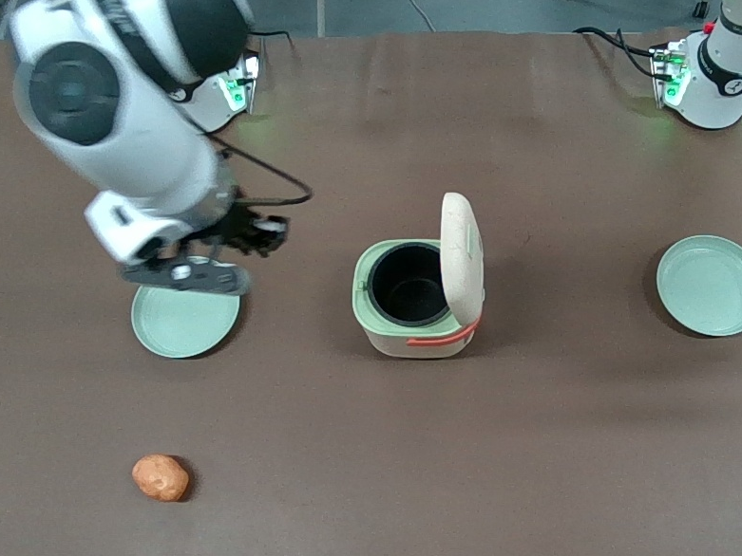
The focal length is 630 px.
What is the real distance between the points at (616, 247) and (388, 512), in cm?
63.8
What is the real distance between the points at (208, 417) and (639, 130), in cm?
100.5
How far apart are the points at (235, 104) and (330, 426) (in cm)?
69.4
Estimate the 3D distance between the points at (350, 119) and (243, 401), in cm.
61.9
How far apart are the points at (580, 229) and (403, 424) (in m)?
0.501
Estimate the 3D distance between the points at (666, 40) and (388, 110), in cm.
61.7
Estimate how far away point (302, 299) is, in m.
1.163
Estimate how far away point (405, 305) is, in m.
1.072
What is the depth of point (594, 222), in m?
1.209
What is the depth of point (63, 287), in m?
1.178
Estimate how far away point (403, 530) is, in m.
1.015
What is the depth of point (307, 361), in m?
1.122
